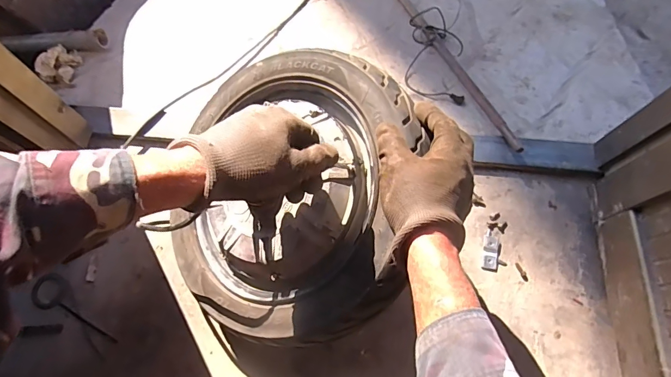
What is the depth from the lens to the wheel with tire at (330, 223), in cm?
50.5
